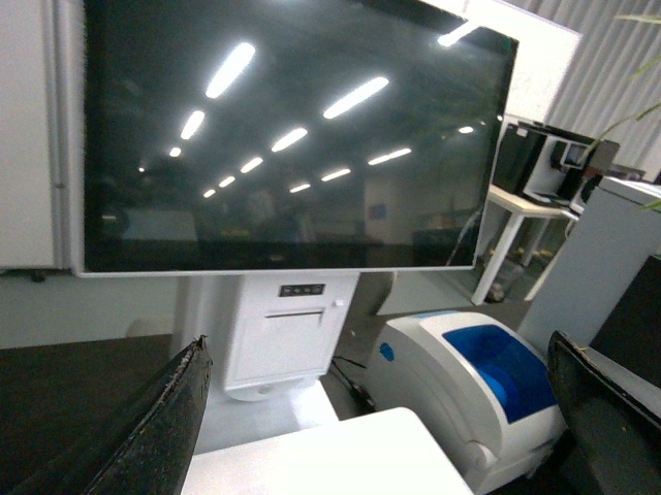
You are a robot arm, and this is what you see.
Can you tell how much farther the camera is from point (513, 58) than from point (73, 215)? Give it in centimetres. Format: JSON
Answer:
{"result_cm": 13.4}
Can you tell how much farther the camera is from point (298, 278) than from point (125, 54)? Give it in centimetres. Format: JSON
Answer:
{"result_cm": 17.1}
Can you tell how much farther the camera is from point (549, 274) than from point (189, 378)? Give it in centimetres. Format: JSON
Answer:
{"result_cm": 48.7}
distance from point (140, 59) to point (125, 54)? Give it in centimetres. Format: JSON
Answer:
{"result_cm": 0.8}
